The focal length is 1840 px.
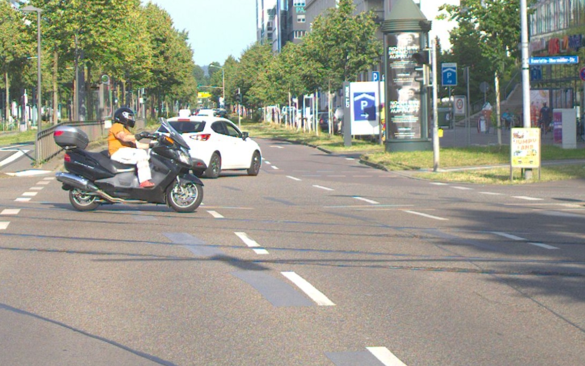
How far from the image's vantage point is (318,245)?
64.8 ft

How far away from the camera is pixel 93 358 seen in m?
11.1

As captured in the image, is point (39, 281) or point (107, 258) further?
point (107, 258)

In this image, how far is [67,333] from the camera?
12168 millimetres

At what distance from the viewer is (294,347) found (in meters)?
11.4

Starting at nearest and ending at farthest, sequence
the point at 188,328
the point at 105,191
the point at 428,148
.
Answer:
1. the point at 188,328
2. the point at 105,191
3. the point at 428,148

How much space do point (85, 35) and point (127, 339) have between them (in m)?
63.4

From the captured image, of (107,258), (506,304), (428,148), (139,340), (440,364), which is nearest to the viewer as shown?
(440,364)

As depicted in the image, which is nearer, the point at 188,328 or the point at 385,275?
the point at 188,328

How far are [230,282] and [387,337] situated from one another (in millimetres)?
3645

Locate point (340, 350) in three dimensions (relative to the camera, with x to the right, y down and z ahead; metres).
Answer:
(0.29, 1.02, 11.39)

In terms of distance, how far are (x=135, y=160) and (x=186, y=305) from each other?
1339 centimetres

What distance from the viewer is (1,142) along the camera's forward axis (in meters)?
48.6

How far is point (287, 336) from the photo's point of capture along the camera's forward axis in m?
12.0

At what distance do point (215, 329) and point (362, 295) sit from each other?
2269 millimetres

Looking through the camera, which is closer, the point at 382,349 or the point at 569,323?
the point at 382,349

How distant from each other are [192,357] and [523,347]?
204 cm

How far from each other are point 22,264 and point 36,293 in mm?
2782

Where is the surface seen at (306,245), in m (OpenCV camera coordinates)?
(0.15, 0.66, 19.80)

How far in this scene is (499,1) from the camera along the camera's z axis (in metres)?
55.8

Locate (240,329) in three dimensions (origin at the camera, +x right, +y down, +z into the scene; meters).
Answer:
(-0.35, 0.98, 12.46)

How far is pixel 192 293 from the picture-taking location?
1460 centimetres

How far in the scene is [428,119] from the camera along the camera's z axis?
196 ft
